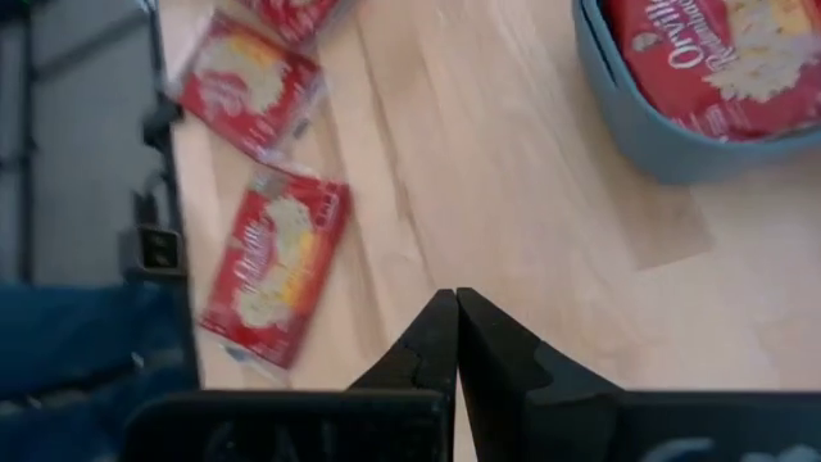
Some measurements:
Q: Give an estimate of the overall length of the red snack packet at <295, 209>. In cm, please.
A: I'd put the red snack packet at <295, 209> at 16 cm.
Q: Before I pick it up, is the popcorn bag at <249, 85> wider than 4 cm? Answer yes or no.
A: yes
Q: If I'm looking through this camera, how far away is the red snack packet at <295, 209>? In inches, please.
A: Looks like 14 in.
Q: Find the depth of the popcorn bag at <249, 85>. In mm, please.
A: About 401 mm.
